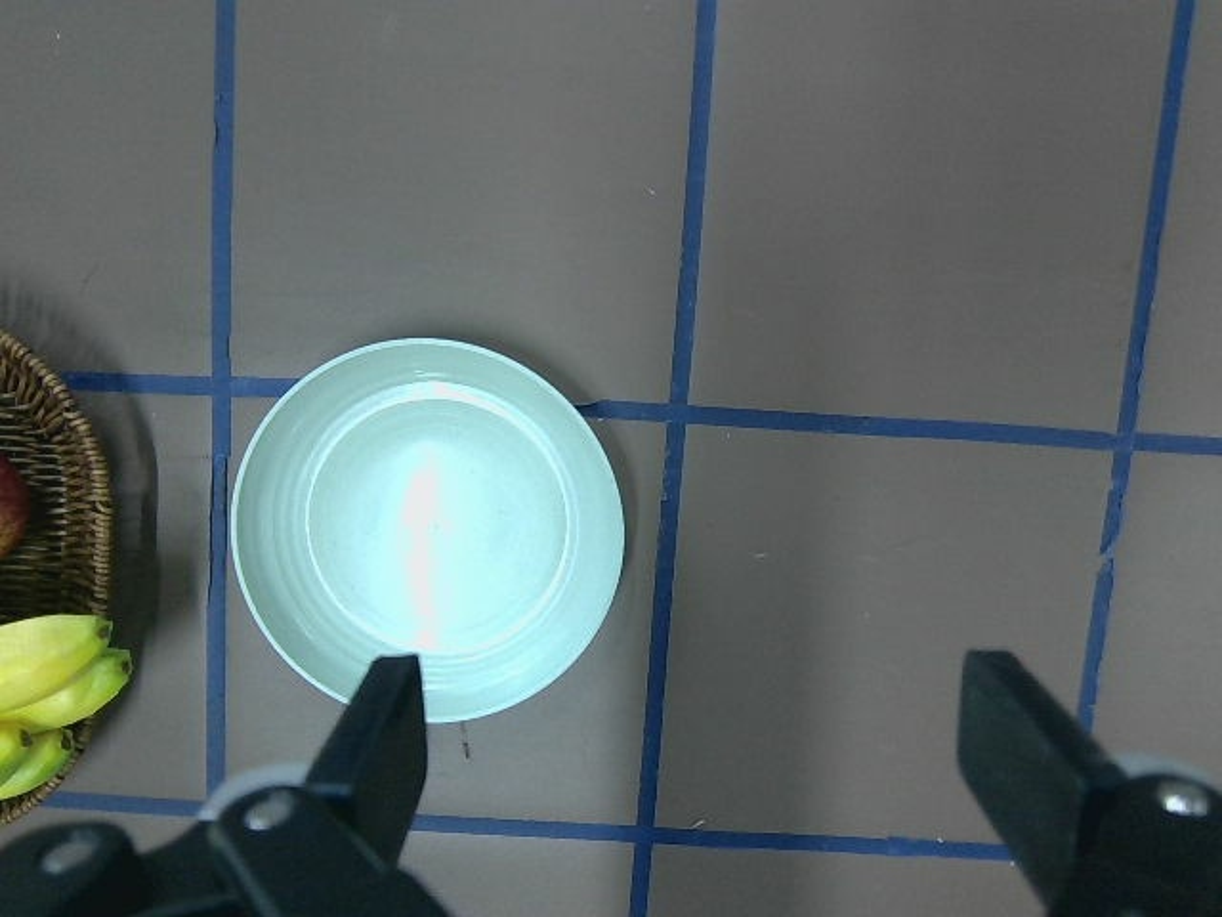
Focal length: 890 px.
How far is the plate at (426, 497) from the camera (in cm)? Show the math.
True size ≈ 19.9 cm
Opposite edges: (238, 483), (619, 572)
Size in the image = √((619 - 238)² + (572 - 483)²) = 391 px
Distance = focal length · true size / size in the image = 890 · 19.9 / 391 = 45.3 cm
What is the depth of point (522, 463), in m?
0.468
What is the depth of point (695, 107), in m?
0.454
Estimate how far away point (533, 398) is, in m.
0.452
